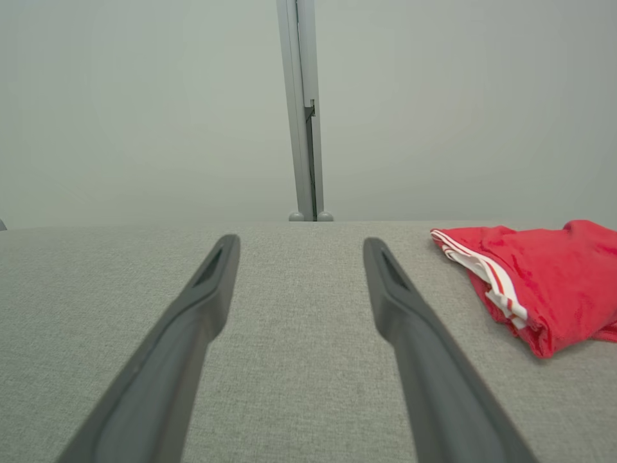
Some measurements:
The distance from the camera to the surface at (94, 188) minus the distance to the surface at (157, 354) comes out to 76.3 cm.
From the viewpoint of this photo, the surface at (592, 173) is 62.4 cm away.
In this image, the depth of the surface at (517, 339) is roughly 24.9 cm.
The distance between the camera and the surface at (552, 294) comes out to 25.0 cm.
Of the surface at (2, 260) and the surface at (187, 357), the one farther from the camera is the surface at (2, 260).
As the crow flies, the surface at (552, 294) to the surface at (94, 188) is 98.0 cm.
